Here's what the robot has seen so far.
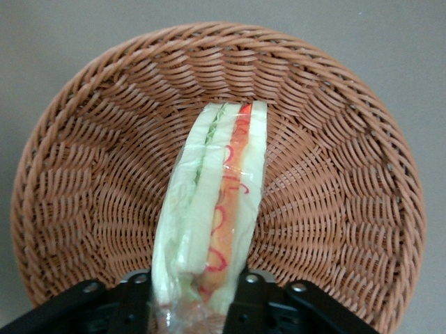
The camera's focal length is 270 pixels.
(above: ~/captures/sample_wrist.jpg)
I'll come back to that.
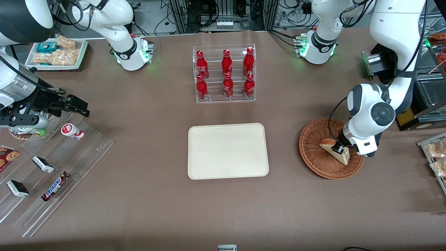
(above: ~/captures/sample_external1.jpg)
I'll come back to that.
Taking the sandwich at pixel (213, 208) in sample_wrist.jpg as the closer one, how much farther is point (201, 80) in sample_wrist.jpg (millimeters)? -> 67 mm
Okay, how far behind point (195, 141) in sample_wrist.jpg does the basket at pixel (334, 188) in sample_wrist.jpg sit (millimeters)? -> 54 mm
